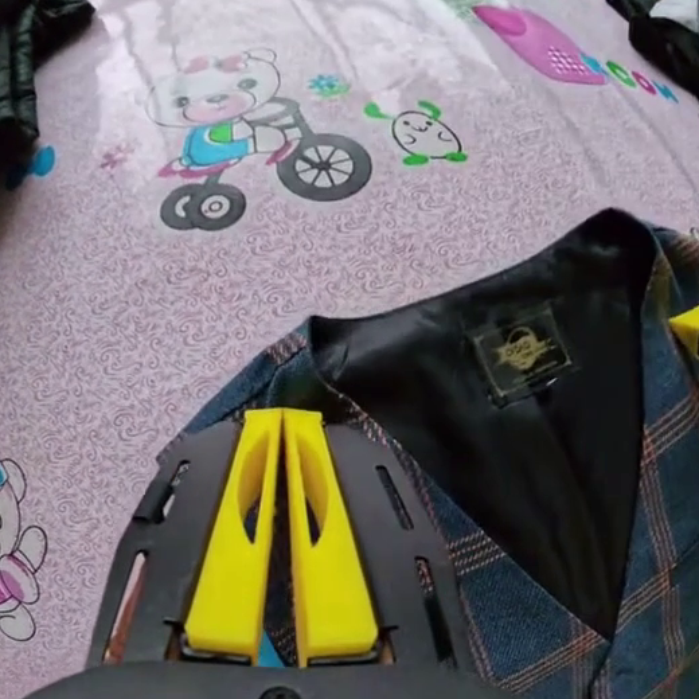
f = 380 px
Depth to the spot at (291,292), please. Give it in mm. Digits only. 197
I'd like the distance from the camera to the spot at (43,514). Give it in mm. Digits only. 150
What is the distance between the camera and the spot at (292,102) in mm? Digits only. 230
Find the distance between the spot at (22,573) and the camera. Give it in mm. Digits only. 138
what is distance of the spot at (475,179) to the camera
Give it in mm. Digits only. 230
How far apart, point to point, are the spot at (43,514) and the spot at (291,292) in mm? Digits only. 189
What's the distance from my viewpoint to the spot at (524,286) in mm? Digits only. 212
